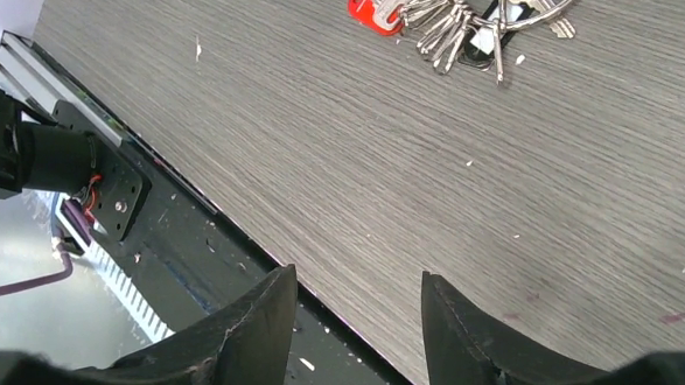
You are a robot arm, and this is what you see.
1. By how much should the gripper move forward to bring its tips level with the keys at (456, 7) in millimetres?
189
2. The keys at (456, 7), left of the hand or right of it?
right
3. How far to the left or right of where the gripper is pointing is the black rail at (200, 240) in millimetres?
135 left
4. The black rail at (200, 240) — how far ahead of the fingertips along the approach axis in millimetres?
153
